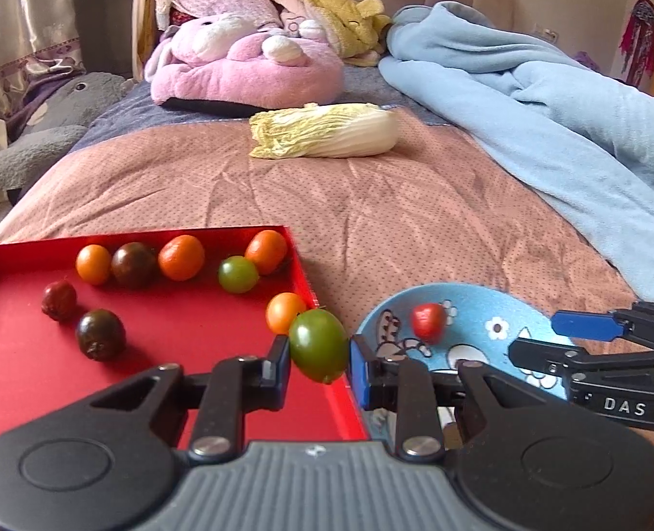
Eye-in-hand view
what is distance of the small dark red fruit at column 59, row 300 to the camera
218 mm
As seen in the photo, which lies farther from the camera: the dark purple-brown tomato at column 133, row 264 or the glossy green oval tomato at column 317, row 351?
The dark purple-brown tomato
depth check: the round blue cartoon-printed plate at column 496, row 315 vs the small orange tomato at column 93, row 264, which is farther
The round blue cartoon-printed plate
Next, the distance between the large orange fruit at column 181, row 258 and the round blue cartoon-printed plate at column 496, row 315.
274 mm
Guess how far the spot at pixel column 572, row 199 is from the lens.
406 mm
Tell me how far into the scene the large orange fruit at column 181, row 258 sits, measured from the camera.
272 mm
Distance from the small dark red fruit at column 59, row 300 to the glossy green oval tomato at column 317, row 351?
216 mm
